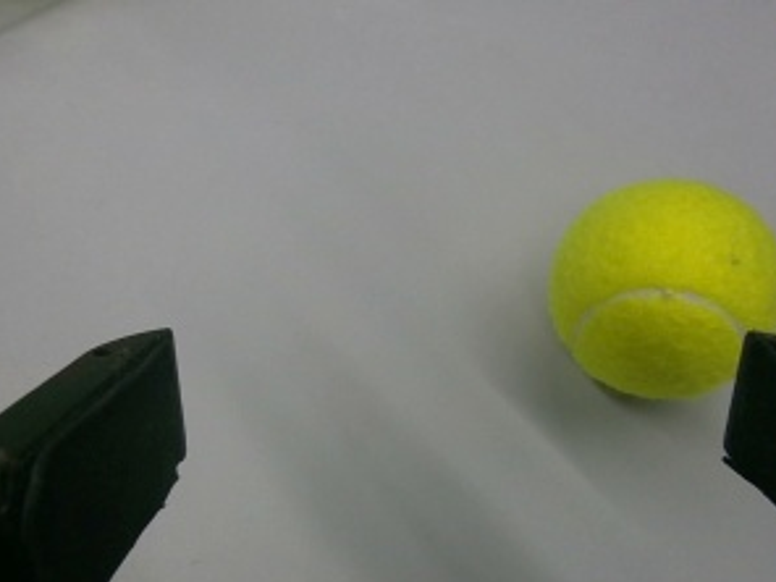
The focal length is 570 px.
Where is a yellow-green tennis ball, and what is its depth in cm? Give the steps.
Location: (667, 281)
Edges: (668, 182), (668, 397)
Span in pixels = 397 - 182 = 215 px
Actual span ≈ 5.9 cm
Distance from the camera = focal length * actual span / span in pixels = 570 * 5.9 / 215 = 15.6 cm
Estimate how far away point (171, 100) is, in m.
0.248
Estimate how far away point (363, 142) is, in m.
0.240
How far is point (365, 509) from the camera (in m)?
0.180
